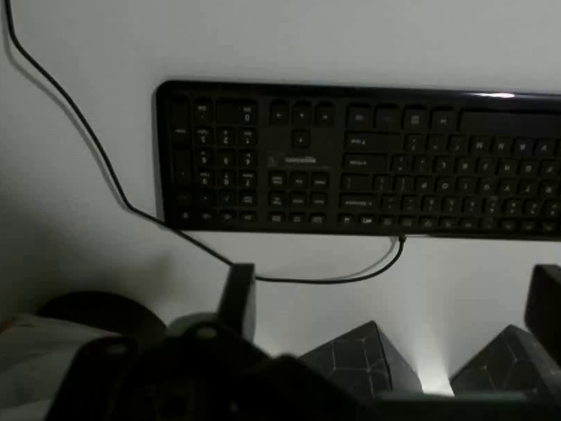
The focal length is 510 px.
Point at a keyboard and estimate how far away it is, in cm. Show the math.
Location: (293, 159)
Opposite edges: (410, 233), (415, 90)
Size in pixels = √((415 − 410)² + (233 − 90)²) = 143 px
True size ≈ 13.3 cm
Depth = focal length × true size / size in pixels = 510 × 13.3 / 143 = 47.4 cm
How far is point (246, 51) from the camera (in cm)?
41.2
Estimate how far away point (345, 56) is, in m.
0.41
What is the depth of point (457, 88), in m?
0.43
